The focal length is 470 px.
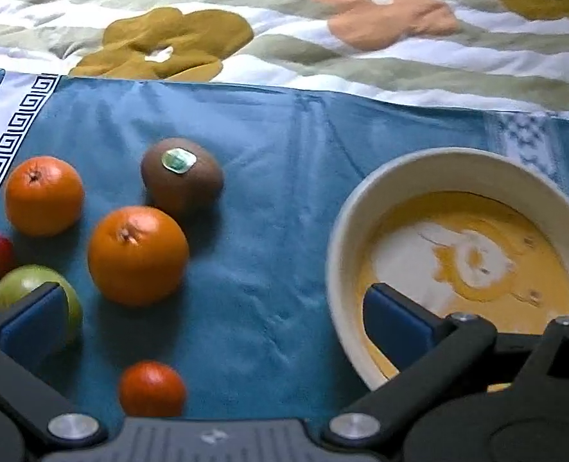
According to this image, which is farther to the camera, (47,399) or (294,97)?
(294,97)

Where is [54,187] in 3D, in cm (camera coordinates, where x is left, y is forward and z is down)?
(15.1, 28.9, -2.6)

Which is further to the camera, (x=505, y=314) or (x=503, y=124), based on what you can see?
(x=503, y=124)

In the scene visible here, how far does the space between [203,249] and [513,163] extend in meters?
0.230

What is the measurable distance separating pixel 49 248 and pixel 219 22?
1.850 feet

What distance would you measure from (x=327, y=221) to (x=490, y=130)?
0.587 ft

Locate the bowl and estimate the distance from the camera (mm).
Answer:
(471, 171), 329 mm

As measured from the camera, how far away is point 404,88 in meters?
0.696

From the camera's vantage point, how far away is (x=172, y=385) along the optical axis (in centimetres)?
24.1

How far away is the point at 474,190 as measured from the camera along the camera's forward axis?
0.334 m

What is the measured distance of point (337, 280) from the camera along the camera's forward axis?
0.270 meters

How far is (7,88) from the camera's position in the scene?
1.283 ft

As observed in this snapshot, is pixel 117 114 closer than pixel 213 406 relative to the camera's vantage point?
No

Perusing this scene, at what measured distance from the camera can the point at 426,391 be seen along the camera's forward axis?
0.073 meters

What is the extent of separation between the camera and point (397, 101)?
680 millimetres

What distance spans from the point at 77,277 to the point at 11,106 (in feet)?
0.656

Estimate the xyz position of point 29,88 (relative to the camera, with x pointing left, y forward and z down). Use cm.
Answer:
(23.8, 39.2, -13.2)

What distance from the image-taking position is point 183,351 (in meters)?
0.278
